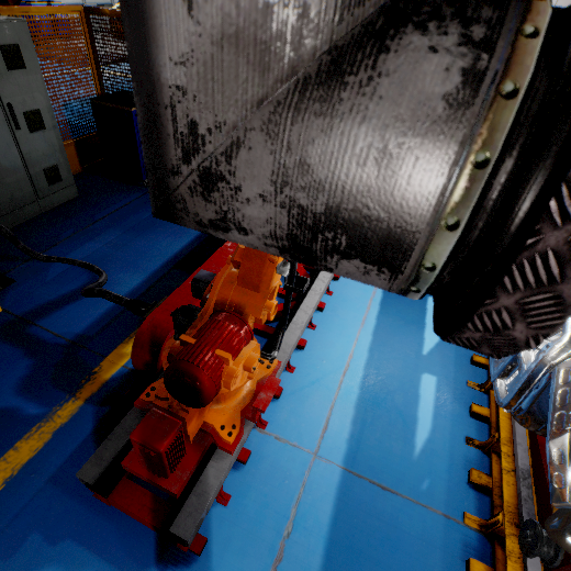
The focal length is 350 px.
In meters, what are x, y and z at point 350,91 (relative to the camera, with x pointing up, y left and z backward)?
(0.25, -0.08, -0.50)

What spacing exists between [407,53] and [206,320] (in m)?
1.92

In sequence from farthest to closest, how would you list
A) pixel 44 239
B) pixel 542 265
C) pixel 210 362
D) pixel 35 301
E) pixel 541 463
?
pixel 44 239
pixel 35 301
pixel 541 463
pixel 210 362
pixel 542 265

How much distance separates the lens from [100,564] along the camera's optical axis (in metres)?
1.97

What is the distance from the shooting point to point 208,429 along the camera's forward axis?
231 cm

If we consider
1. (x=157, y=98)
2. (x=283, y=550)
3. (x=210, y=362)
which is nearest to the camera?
(x=157, y=98)

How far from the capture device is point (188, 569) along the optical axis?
202cm

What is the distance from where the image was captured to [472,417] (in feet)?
10.4

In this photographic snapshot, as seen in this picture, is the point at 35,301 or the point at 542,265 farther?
the point at 35,301

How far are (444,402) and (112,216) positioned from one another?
4943 mm

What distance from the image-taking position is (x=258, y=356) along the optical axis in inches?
79.2

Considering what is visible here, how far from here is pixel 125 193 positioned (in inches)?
228

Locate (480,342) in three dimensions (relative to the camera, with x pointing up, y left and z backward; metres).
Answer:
(-0.09, -0.31, -0.57)

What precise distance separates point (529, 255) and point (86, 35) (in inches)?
292

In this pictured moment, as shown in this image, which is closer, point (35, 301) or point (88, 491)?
point (88, 491)

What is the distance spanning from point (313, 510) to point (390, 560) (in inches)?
22.0

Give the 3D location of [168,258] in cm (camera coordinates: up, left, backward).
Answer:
(33, 154, -452)

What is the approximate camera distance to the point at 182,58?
511 mm

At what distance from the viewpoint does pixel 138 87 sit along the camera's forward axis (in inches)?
24.0

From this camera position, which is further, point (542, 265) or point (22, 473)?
point (22, 473)

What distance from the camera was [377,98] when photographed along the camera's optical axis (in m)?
0.49

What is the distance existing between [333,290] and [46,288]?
335 centimetres

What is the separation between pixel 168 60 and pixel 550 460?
2.42 m
